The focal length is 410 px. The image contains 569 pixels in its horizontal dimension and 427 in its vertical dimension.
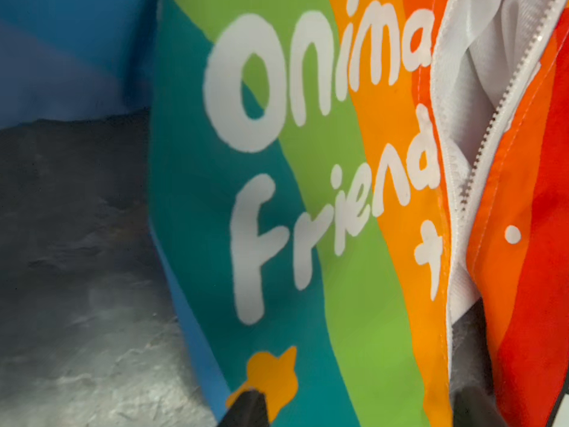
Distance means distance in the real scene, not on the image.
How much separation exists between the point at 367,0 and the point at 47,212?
107 millimetres

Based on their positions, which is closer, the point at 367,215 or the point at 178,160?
the point at 178,160

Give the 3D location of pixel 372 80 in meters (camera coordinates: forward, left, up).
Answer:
(0.130, -0.030, 0.042)

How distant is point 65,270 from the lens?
131 millimetres

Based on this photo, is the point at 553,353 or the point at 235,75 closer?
the point at 235,75

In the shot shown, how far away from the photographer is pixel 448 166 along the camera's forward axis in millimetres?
168

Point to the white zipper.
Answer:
(500,108)

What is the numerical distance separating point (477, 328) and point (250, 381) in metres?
0.171

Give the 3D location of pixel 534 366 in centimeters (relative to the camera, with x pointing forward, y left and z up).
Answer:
(19.9, -13.1, -7.5)

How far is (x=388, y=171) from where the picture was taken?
0.149 m

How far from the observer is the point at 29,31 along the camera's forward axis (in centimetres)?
10.3

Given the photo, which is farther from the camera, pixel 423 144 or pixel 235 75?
pixel 423 144

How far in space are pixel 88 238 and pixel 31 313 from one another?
0.023 m

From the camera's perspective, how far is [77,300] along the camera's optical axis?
13.3 centimetres

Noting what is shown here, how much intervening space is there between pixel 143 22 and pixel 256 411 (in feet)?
0.301

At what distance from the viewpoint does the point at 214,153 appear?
0.316 feet

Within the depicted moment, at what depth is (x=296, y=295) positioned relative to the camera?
12.1 centimetres

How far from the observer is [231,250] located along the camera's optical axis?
0.349ft
